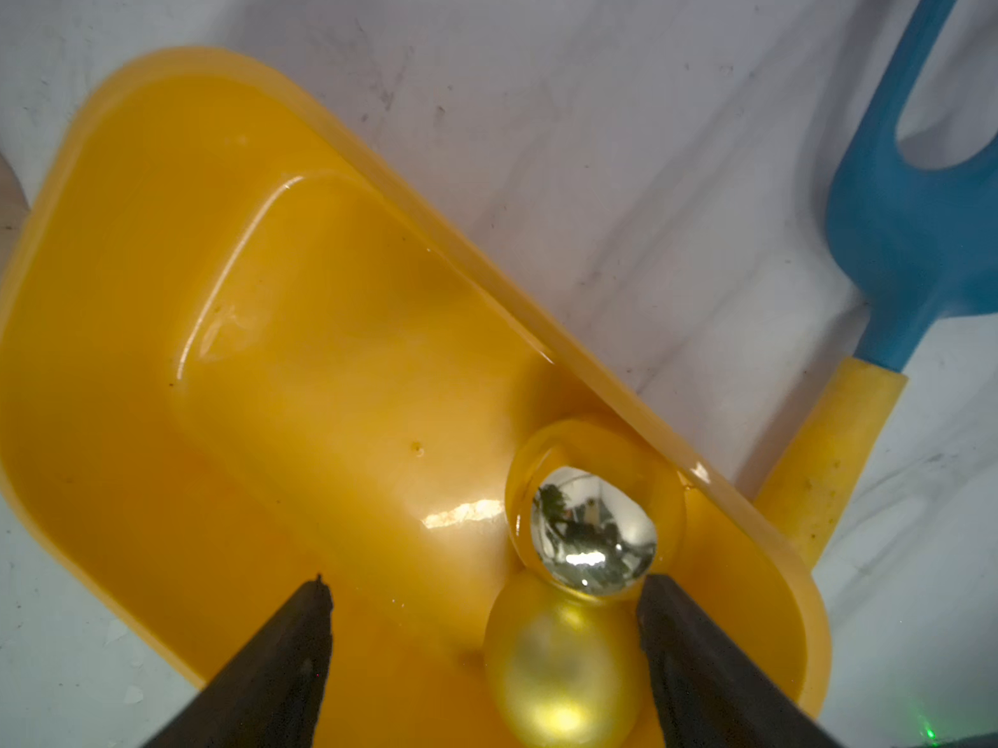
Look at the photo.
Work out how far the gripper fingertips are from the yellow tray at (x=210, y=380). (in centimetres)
16.2cm

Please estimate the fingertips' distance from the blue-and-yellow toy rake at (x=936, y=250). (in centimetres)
15.5cm

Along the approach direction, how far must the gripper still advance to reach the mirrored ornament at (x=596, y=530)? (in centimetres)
2.9cm

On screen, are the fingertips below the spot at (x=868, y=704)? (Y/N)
N

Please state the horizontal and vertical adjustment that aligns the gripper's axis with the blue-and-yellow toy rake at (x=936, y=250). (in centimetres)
right: 12.9cm, up: 5.9cm

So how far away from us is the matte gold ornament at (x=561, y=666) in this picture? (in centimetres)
13.0cm

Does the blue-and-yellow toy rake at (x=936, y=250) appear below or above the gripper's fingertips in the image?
above

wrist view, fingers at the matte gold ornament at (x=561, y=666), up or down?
down

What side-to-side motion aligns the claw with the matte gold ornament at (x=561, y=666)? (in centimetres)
right: 2.3cm

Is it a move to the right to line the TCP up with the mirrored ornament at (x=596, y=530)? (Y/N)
Y

